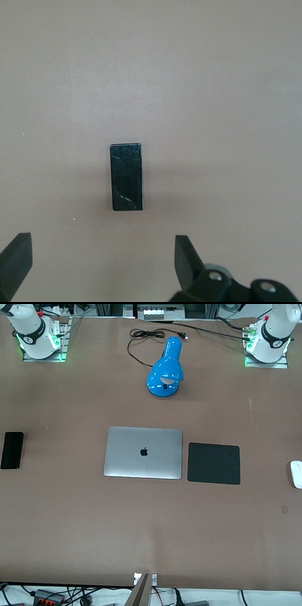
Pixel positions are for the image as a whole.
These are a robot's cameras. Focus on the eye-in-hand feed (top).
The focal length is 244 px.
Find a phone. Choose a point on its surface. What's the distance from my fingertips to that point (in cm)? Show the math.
Where the fingertips would meet: at (105, 240), depth ≈ 16.4 cm
Phone: at (127, 177), depth ≈ 56.1 cm
Ahead = object depth - fingertip depth = 56.1 - 16.4 = 39.7 cm
Right of the fingertips ≈ 2.4 cm
Down from the fingertips ≈ -0.2 cm
Distance = √(ahead² + right² + down²) = √(39.7² + 2.4² + (-0.2)²) = 39.8 cm
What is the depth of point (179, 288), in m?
0.600
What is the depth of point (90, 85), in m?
0.552
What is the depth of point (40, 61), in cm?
54.7
